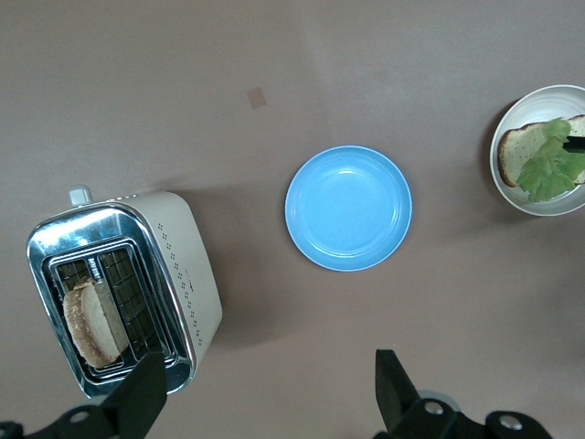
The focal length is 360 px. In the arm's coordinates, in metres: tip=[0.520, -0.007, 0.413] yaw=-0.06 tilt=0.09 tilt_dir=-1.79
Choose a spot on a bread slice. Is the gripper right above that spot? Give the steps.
Bread slice: at (92, 317)
Spot straight below the gripper: (292, 217)
Gap right in the image ≈ -0.218 m
Gap up in the image ≈ -0.076 m
Image right, in the arm's axes = (cos(yaw), sin(yaw)) = (cos(-0.06), sin(-0.06)) = (0.998, -0.060)
Image up, in the arm's axes = (-sin(yaw), cos(yaw)) = (0.060, 0.998)
Move = gap right · image right + gap up · image up = -0.218 · (0.998, -0.060) + (-0.076) · (0.060, 0.998) = (-0.222, -0.063) m
New position = tip + move = (0.520, -0.007) + (-0.222, -0.063) = (0.298, -0.070) m
Length of the move = √((-0.222)² + (-0.063)²) = 0.231 m
Lined up (within 0.02 m)? 0.231 ≥ 0.02, so no
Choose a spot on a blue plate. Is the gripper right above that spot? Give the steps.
Blue plate: at (348, 206)
Spot straight below the gripper: (292, 217)
Gap right in the image ≈ 0.089 m
Gap up in the image ≈ 0.014 m
Image right, in the arm's axes = (cos(yaw), sin(yaw)) = (cos(-0.06), sin(-0.06)) = (0.998, -0.060)
Image up, in the arm's axes = (-sin(yaw), cos(yaw)) = (0.060, 0.998)
Move = gap right · image right + gap up · image up = 0.089 · (0.998, -0.060) + 0.014 · (0.060, 0.998) = (0.090, 0.009) m
New position = tip + move = (0.520, -0.007) + (0.090, 0.009) = (0.610, 0.002) m
Length of the move = √(0.090² + 0.009²) = 0.090 m
Lined up (within 0.02 m)? 0.090 ≥ 0.02, so no
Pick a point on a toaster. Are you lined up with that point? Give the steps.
Toaster: at (137, 244)
Spot straight below the gripper: (292, 217)
Gap right in the image ≈ -0.174 m
Gap up in the image ≈ -0.002 m
Image right, in the arm's axes = (cos(yaw), sin(yaw)) = (cos(-0.06), sin(-0.06)) = (0.998, -0.060)
Image up, in the arm's axes = (-sin(yaw), cos(yaw)) = (0.060, 0.998)
Move = gap right · image right + gap up · image up = -0.174 · (0.998, -0.060) + (-0.002) · (0.060, 0.998) = (-0.174, 0.008) m
New position = tip + move = (0.520, -0.007) + (-0.174, 0.008) = (0.346, 0.001) m
Length of the move = √((-0.174)² + 0.008²) = 0.174 m
Lined up (within 0.02 m)? 0.174 ≥ 0.02, so no
